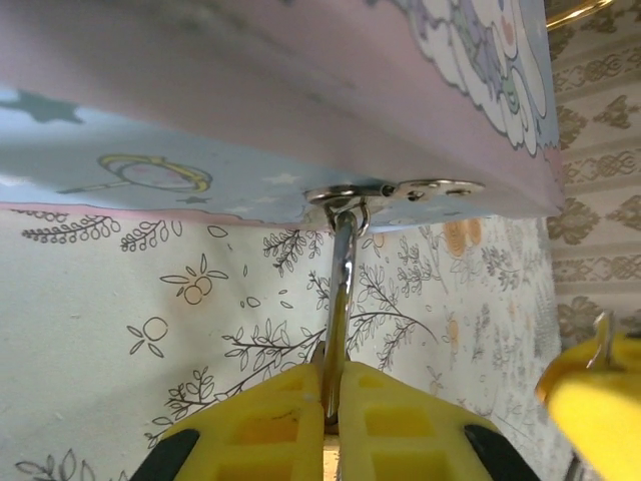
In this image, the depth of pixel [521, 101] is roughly nine centimetres.
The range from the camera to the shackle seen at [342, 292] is eight centimetres.
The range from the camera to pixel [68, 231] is eight centimetres.
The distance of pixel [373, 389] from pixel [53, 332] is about six centimetres.
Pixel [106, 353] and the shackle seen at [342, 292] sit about five centimetres from each other.
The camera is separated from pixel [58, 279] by eight centimetres.
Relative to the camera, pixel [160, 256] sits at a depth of ten centimetres.
